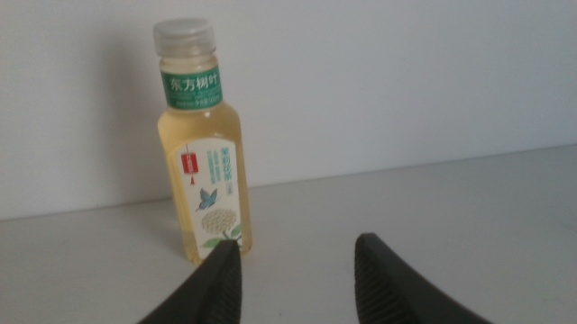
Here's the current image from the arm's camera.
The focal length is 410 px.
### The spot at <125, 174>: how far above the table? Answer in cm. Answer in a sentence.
Its height is 4.6cm.

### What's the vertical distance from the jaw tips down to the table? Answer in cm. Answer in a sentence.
I'd estimate 18.1cm.

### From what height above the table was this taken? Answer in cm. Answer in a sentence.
It's 26.7cm up.

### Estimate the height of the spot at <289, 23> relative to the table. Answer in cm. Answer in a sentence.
It's 18.8cm up.

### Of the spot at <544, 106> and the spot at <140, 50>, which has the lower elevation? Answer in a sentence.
It's the spot at <544, 106>.

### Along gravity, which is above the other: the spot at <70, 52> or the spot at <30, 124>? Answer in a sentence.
The spot at <70, 52> is higher.

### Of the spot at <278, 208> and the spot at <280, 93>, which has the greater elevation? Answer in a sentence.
It's the spot at <280, 93>.

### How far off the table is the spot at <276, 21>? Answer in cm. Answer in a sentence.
It's 19.1cm up.

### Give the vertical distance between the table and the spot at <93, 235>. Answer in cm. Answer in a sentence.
Its height is 0.0cm.

